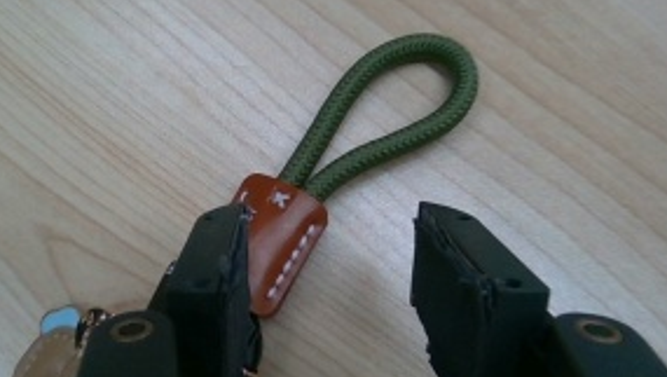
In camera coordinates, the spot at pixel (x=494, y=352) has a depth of 7.6 cm.
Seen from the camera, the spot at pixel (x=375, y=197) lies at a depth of 14.4 cm.
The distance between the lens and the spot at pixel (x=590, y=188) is 14.9 cm.
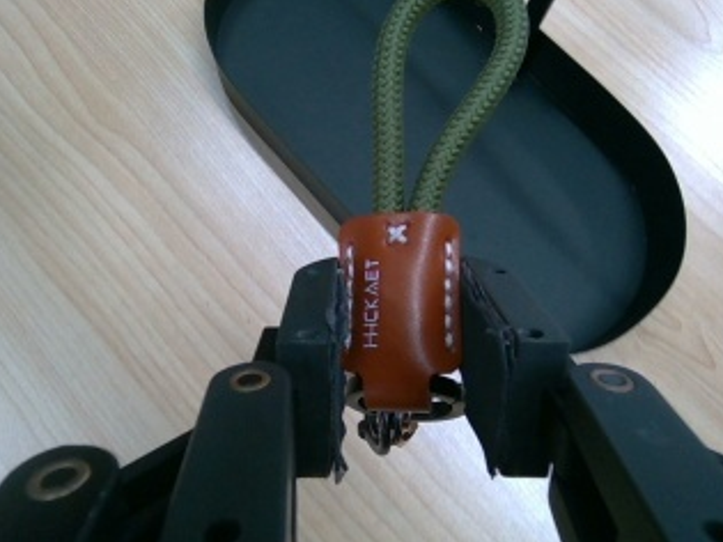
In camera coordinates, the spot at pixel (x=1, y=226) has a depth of 25.3 cm.
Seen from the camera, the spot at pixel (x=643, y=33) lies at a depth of 31.9 cm.
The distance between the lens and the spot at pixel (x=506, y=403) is 7.7 cm.
